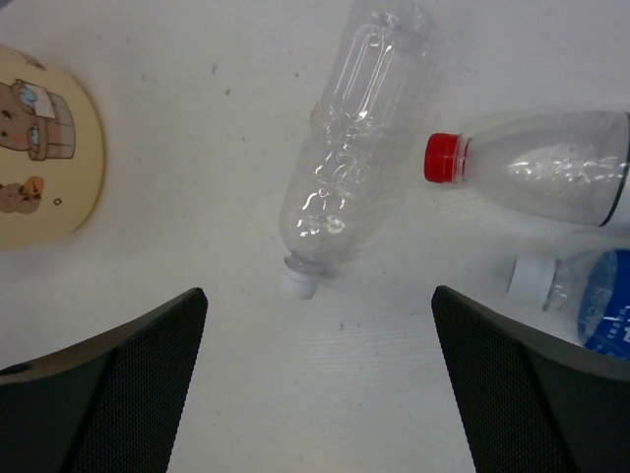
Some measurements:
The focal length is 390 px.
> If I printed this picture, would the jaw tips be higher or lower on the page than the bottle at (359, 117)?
The jaw tips are lower in the picture.
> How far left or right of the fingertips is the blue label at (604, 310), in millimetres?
The sideways correction needed to align the end effector with the blue label at (604, 310) is 147 millimetres right.
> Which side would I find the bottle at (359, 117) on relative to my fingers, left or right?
To grasp the bottle at (359, 117), the jaws have to slide right.
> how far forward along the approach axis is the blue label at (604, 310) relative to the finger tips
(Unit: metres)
In the pointing direction, the distance still to close between the jaws and the blue label at (604, 310) is 0.018 metres.
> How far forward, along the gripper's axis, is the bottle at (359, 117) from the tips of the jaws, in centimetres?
Along where the gripper points, the separation between its tips and the bottle at (359, 117) is 18.6 centimetres.
